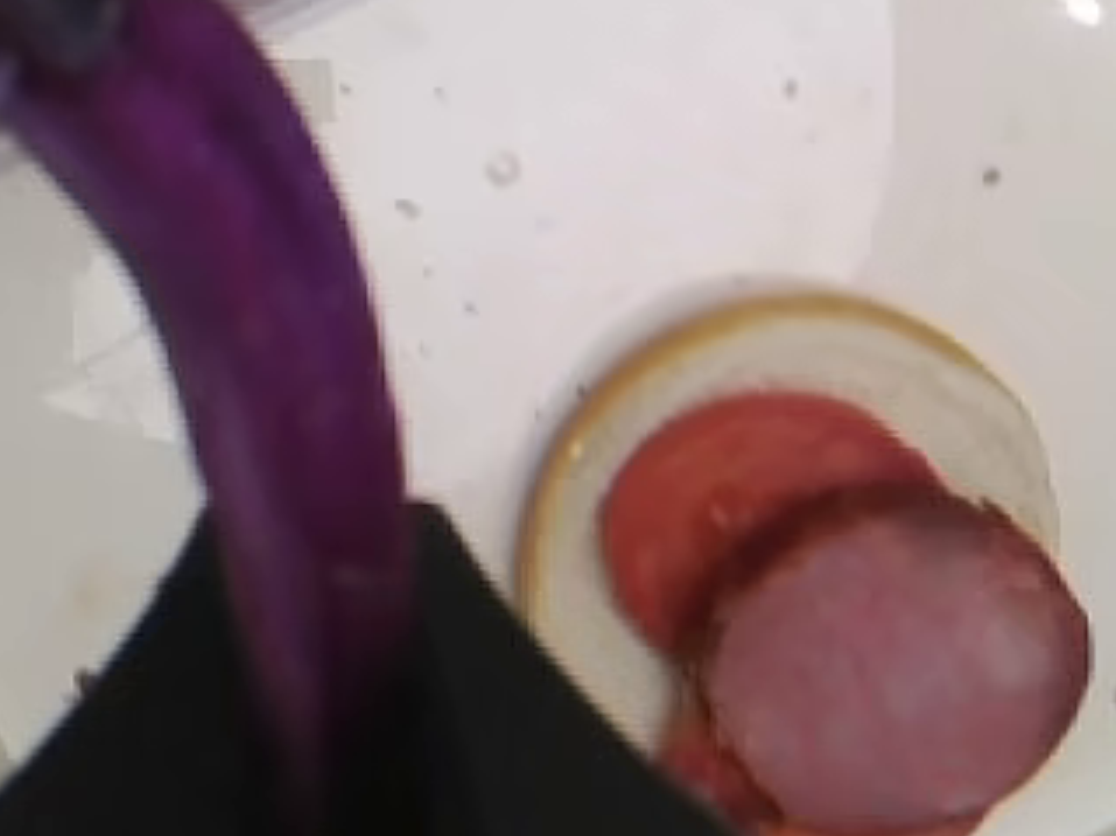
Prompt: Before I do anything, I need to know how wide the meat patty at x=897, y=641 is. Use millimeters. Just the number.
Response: 58

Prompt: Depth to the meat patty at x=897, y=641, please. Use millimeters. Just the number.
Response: 267

